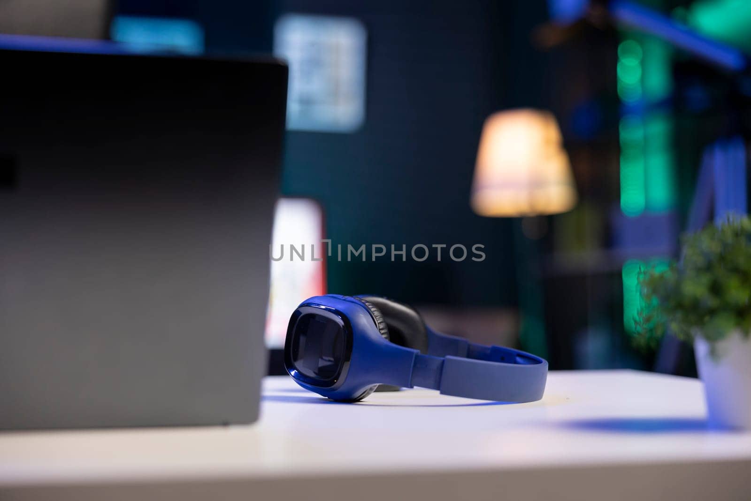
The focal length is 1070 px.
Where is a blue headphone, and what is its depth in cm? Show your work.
Pixel: (399, 353)
Edges: (288, 335), (545, 378)
Apparent span = √((545 − 288)² + (378 − 335)²) = 261 px
Physical span ≈ 17.8 cm
Depth = focal length × physical span ÷ apparent span = 1070 × 17.8 ÷ 261 = 73.0 cm
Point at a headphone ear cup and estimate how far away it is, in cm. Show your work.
Pixel: (400, 322)
Edges: (362, 296), (426, 347)
Apparent span = √((426 − 362)² + (347 − 296)²) = 82 px
Physical span ≈ 6.0 cm
Depth = focal length × physical span ÷ apparent span = 1070 × 6.0 ÷ 82 = 78.3 cm
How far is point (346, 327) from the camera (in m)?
0.726
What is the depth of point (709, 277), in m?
0.674
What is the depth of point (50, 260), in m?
0.666
